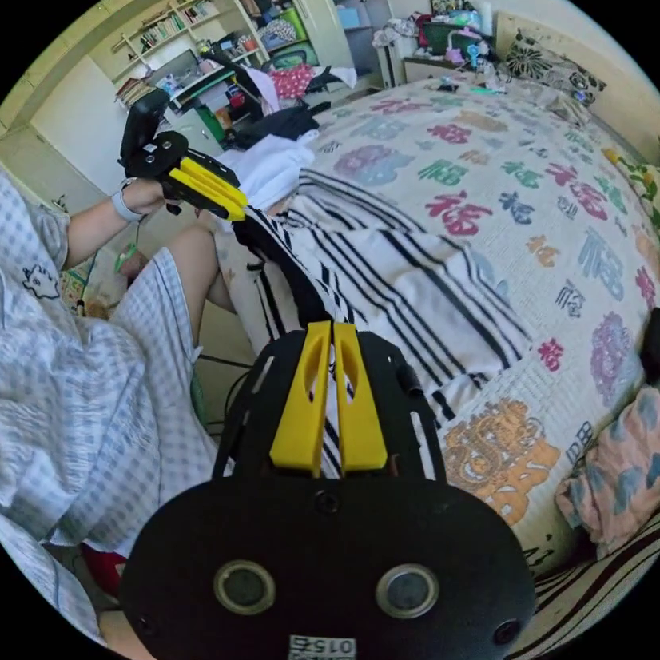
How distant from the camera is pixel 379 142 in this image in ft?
1.526

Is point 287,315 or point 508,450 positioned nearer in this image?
point 508,450

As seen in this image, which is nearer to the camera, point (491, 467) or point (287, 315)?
point (491, 467)

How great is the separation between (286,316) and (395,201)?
0.296 m

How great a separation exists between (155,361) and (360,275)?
0.372 metres

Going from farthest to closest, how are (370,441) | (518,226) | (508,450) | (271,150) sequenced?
(271,150), (518,226), (508,450), (370,441)

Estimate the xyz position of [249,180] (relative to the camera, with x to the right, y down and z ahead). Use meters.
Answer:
(-0.173, -0.320, 0.404)

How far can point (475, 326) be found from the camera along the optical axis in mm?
267

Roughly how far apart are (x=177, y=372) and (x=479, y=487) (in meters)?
0.504

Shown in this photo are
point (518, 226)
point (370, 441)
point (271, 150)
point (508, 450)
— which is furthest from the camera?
point (271, 150)

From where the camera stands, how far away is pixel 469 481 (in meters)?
0.214

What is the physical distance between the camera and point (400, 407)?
73mm

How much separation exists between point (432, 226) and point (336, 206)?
0.192 metres

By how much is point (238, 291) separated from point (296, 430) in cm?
41.5

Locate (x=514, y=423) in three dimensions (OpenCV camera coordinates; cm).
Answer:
(24.3, 12.3, 21.9)

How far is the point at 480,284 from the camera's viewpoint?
0.284m

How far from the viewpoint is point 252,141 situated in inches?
20.46

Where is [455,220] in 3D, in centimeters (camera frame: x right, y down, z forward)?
(22.0, -19.2, 32.9)

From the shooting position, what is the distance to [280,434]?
66 millimetres

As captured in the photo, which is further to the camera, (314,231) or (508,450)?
(314,231)

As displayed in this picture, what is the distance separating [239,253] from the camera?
44.5cm

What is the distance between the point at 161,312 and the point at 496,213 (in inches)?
25.69

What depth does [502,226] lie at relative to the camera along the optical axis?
0.301 metres
